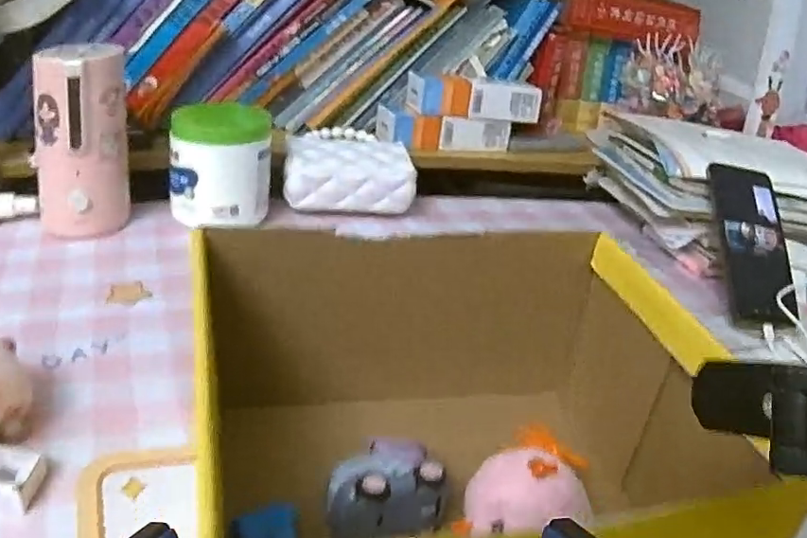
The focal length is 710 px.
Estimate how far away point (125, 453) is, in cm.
38.0
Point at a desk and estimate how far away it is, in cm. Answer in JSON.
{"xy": [2, 277], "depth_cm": 52.7}
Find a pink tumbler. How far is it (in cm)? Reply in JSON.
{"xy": [79, 140], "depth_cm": 54.1}
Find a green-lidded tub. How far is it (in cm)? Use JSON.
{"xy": [219, 164], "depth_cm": 58.2}
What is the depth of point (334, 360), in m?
0.417
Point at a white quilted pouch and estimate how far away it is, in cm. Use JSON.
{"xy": [349, 173], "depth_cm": 64.9}
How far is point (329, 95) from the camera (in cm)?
75.1
